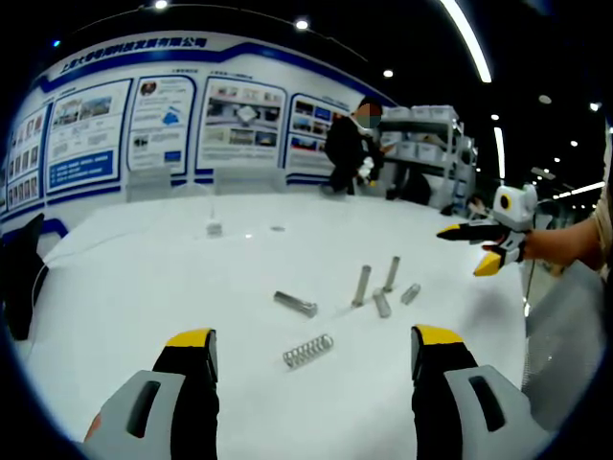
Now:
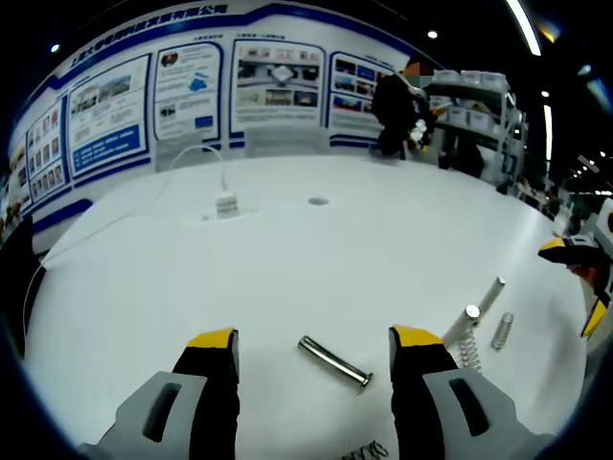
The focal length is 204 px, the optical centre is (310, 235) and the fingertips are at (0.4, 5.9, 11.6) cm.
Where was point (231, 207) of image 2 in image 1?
[216, 231]
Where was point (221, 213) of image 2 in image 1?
[208, 236]
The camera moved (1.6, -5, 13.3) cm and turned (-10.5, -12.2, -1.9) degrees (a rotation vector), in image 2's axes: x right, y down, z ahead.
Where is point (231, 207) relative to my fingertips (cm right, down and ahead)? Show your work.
In image 1: (216, 231)
Lens distortion: too large to triangulate
Estimated depth ≈ 30.1 cm
Right of the camera ≈ -12.5 cm
Down from the camera ≈ -4.3 cm
Offset = (right, down, depth) - fingertips = (-12.5, -4.3, 30.1) - (0.4, 5.9, 11.6) = (-12.9, -10.2, 18.5) cm
Between the fingers? no
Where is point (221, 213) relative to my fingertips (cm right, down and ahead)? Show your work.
In image 1: (208, 236)
Lens distortion: too large to triangulate
Estimated depth ≈ 29.8 cm
Right of the camera ≈ -14.1 cm
Down from the camera ≈ -3.4 cm
Offset = (right, down, depth) - fingertips = (-14.1, -3.4, 29.8) - (0.4, 5.9, 11.6) = (-14.5, -9.3, 18.2) cm
Between the fingers? no
